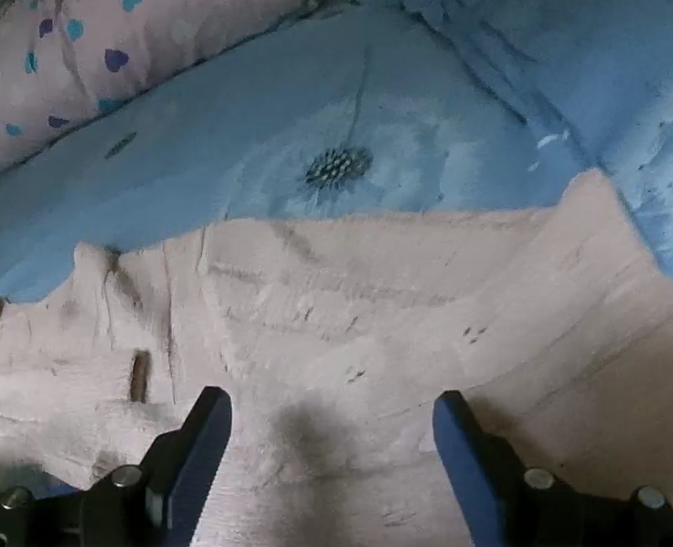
Tell me whether the spot at (457, 345) is closer to the camera than the spot at (35, 218). Reply YES or NO. Answer: YES
Find the distance between the spot at (24, 106) and the camera. In cm, please. Reply in plain English. Answer: 53.4 centimetres or so.
What's the range from the camera to the spot at (25, 323) in cm? Reply in plain English. Answer: It's roughly 26.4 centimetres from the lens.
distance camera the spot at (158, 168)
In cm, please. Reply in plain English. Answer: Depth: 35.6 centimetres.
Tell me the distance from the viewpoint to the spot at (261, 449). In cm, please. Reply in plain English. Answer: Approximately 13.9 centimetres.
Depth to the spot at (184, 122), please. In cm, please. Reply in plain English. Answer: 41.1 centimetres or so.
